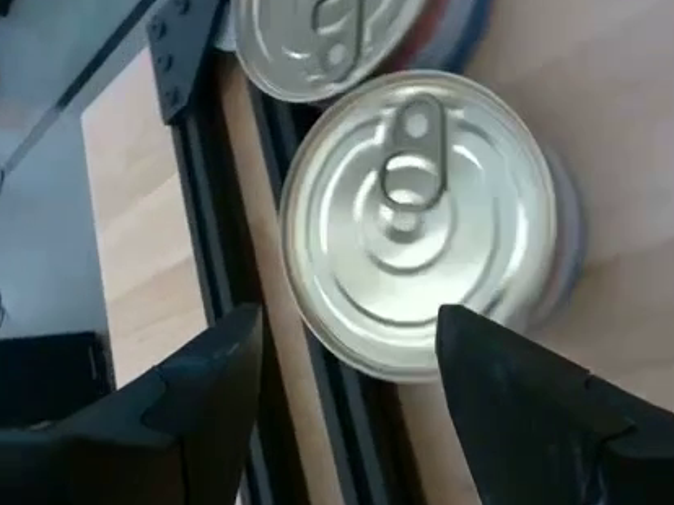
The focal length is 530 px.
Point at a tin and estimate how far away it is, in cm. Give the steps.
Position in the image: (432, 219)
Edges: (291, 287), (546, 153)
Span in the image = √((546 - 291)² + (287 - 153)²) = 288 px
Physical span ≈ 8.4 cm
Depth = focal length × physical span / span in the image = 530 × 8.4 / 288 = 15.5 cm
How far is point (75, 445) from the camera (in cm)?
3.7
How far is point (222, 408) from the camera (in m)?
0.08
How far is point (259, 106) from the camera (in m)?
0.22
